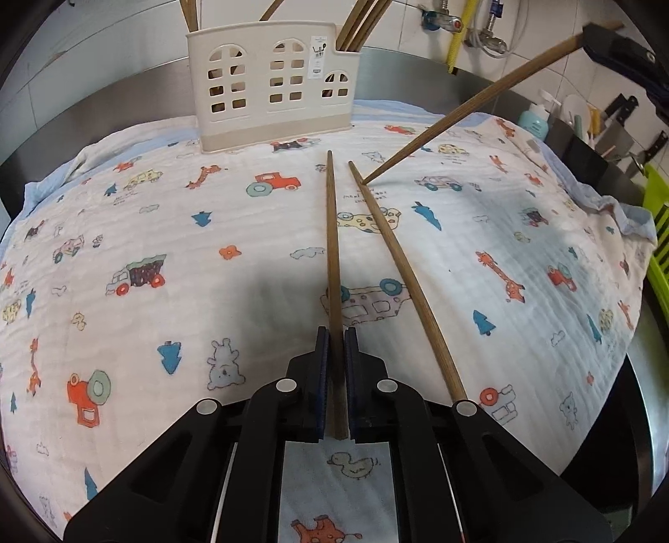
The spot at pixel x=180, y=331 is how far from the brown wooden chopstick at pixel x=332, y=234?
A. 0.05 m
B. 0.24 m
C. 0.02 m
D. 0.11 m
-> D
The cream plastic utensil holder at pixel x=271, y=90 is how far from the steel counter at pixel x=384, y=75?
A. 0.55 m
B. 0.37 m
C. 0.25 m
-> C
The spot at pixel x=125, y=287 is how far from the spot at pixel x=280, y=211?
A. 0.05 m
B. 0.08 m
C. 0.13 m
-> C
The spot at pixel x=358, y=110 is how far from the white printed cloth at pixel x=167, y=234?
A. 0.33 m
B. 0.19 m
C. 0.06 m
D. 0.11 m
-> A
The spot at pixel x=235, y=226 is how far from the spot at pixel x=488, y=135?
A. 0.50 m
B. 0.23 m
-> A
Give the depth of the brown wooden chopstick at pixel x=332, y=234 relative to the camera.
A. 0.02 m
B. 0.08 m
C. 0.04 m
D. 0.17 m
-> D
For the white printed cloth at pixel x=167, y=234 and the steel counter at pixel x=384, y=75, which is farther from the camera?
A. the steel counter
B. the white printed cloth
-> A
